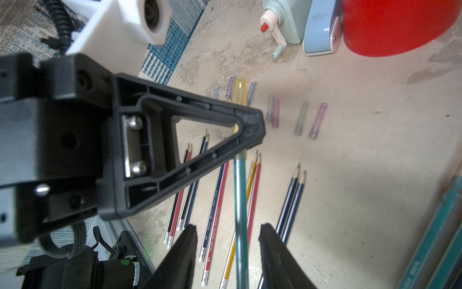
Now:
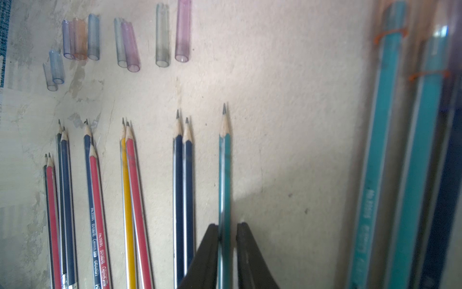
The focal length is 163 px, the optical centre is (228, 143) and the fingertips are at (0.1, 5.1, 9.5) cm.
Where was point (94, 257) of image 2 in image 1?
[210, 219]
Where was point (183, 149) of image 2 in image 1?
[298, 187]
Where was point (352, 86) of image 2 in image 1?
[422, 203]
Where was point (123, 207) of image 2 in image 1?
[239, 199]
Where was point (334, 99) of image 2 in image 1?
[408, 205]
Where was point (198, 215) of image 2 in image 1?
[294, 227]
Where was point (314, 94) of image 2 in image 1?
[396, 196]
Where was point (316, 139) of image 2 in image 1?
[389, 221]
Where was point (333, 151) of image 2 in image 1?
[399, 233]
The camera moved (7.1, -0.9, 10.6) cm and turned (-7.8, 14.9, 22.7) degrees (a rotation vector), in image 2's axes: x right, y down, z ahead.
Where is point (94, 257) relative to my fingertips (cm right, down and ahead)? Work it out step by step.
Same point in image 1: (210, 219)
Lens distortion: small
With the camera's turn undone = (210, 219) rotated by (7.8, -14.9, -22.7) degrees = (195, 205)
Disparity in x = 195 − 94 = 101 px
Pixels from centre = 195 − 228 = -33 px
Depth = (focal length × move right − pixels from centre × move ahead) / disparity = (163 × 7.1 − (-33) × 10.6) / 101 = (1157.3 − (-349.8)) / 101 = 1507.1 / 101 = 14.9 cm
Right of the camera ≈ -12.2 cm
Down from the camera ≈ 9.8 cm
Offset = (right, down, depth) − fingertips = (-12.2, 9.8, 14.9) − (0.1, 5.1, 9.5) = (-12.3, 4.7, 5.4) cm
Between the fingers? no
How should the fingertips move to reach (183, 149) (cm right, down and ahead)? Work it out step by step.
Same point in image 1: (298, 187)
Lens distortion: small
With the camera's turn undone = (298, 187) rotated by (7.8, -14.9, -22.7) degrees = (258, 142)
Disparity in x = 258 − 183 = 75 px
Pixels from centre = 258 − 228 = 30 px
Depth = (focal length × move right − pixels from centre × move ahead) / disparity = (163 × 7.1 − 30 × 10.6) / 75 = (1157.3 − 318) / 75 = 839.3 / 75 = 11.2 cm
Right of the camera = (x − centre x) × depth / focal length = (183 − 228) × 11.2 / 163 = -3.1 cm
Down from the camera = (y − centre y) × depth / focal length = (149 − 143) × 11.2 / 163 = 0.4 cm
Offset = (right, down, depth) − fingertips = (-3.1, 0.4, 11.2) − (0.1, 5.1, 9.5) = (-3.2, -4.7, 1.7) cm
Between the fingers? no
